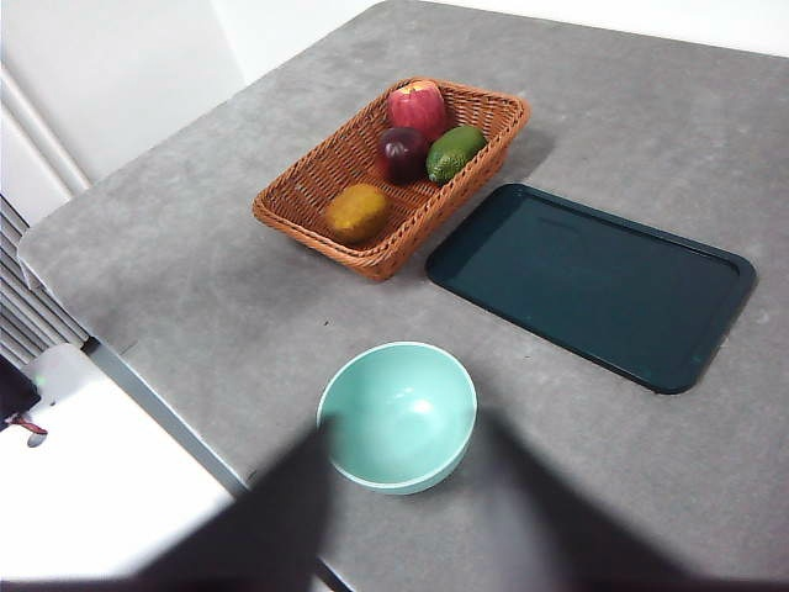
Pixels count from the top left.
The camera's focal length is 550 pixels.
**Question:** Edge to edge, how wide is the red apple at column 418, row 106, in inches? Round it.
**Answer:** About 3 inches across.

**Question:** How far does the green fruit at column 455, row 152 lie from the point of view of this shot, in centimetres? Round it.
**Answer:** Depth: 59 centimetres.

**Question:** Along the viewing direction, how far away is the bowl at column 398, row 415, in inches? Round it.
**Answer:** The camera is 18 inches from the bowl at column 398, row 415.

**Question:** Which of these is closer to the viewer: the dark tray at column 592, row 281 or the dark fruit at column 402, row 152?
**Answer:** The dark tray.

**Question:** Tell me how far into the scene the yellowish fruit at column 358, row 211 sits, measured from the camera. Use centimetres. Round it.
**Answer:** The depth is 56 centimetres.

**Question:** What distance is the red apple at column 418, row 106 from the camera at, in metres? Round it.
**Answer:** Maybe 0.64 metres.

